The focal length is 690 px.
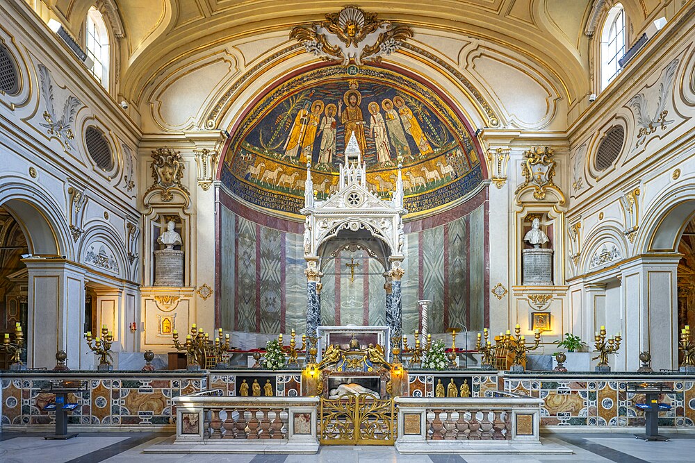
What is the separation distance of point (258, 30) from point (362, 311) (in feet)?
37.7

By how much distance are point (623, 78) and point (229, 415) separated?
13.1 meters

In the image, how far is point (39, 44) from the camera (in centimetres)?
1570

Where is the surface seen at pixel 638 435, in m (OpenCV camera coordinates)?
(5.53, 3.89, 13.12)

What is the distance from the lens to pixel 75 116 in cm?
1795

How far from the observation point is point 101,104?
19.5 m

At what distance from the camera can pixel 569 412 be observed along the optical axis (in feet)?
45.8

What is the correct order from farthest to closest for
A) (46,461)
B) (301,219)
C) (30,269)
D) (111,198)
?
(301,219)
(111,198)
(30,269)
(46,461)

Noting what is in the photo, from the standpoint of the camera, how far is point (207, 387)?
15.5 meters

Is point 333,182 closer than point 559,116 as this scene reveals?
No

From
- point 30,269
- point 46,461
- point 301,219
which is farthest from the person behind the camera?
point 301,219

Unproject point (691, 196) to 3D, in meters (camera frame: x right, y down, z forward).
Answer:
(7.25, -0.73, 14.52)

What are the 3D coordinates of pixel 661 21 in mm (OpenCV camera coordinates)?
(7286, -4873, 16016)

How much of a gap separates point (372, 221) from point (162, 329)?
24.8 ft

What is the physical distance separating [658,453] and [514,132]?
44.7ft

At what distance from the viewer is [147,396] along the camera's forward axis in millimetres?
14336

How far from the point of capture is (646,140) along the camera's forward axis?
55.4 feet

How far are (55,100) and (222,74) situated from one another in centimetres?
776

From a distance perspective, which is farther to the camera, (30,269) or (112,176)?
(112,176)

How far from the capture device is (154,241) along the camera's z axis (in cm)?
2291

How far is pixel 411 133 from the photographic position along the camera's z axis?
26.3 meters

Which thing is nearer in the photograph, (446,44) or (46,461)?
(46,461)

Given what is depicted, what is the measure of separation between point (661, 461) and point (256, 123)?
18.1 meters
